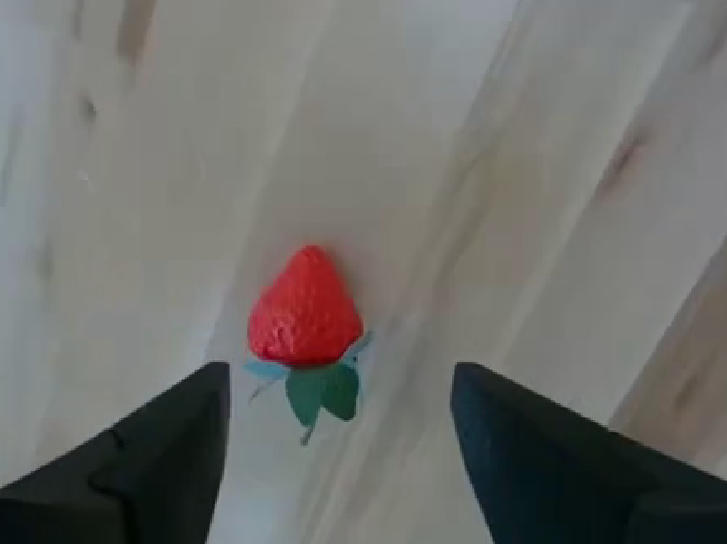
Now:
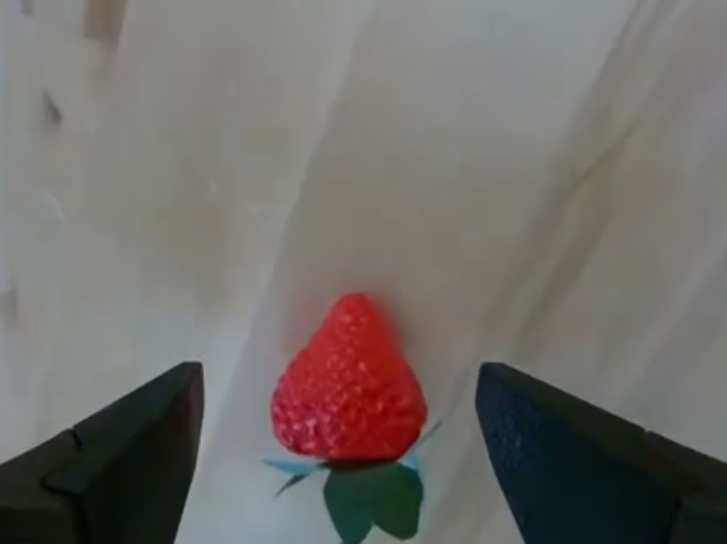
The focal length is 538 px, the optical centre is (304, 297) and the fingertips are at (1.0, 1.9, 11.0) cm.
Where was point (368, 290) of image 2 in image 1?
[320, 243]
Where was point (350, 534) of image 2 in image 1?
[304, 416]
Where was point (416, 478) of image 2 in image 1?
[354, 375]
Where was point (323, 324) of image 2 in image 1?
[287, 268]
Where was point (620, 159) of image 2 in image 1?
[497, 150]
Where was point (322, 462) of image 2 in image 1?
[285, 363]
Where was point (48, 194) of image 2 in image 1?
[82, 173]
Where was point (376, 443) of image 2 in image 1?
[324, 347]
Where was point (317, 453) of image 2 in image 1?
[282, 358]
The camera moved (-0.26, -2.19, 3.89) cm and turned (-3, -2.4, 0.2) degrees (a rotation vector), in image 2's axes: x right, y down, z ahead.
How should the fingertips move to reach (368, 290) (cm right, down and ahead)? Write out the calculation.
Match in image 1: (320, 243)
Lens distortion: small
Corrected for the turn = (320, 243) rotated by (3, 2.4, -0.2) degrees = (343, 214)
Parallax in y = 214 - 290 = -76 px
Pixels from centre = 214 - 297 = -83 px
Depth = (focal length * move down - pixels from centre * move ahead) / parallax = (538 * (-2.19) - (-83) * 3.89) / (-76) = (-1178.22 - (-322.87)) / (-76) = -855.35 / (-76) = 11.3 cm
Right of the camera = (x - centre x) * depth / focal length = (368 - 304) * 11.3 / 538 = 1.3 cm
Down from the camera = (y - centre y) * depth / focal length = (290 - 297) * 11.3 / 538 = -0.1 cm
Offset = (right, down, depth) - fingertips = (1.3, -0.1, 11.3) - (1.0, 1.9, 11.0) = (0.3, -2.0, 0.3) cm
Is that point where the fingertips would close? no
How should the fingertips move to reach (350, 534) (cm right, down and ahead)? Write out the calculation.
Match in image 1: (304, 416)
Lens distortion: small
Corrected for the turn = (304, 416) rotated by (3, 2.4, -0.2) degrees = (327, 387)
Parallax in y = 387 - 534 = -147 px
Pixels from centre = 387 - 297 = 90 px
Depth = (focal length * move down - pixels from centre * move ahead) / parallax = (538 * (-2.19) - 90 * 3.89) / (-147) = (-1178.22 - 350.1) / (-147) = -1528.32 / (-147) = 10.4 cm
Right of the camera = (x - centre x) * depth / focal length = (350 - 304) * 10.4 / 538 = 0.9 cm
Down from the camera = (y - centre y) * depth / focal length = (534 - 297) * 10.4 / 538 = 4.6 cm
Offset = (right, down, depth) - fingertips = (0.9, 4.6, 10.4) - (1.0, 1.9, 11.0) = (-0.1, 2.7, -0.6) cm
Is that point where the fingertips would close? no
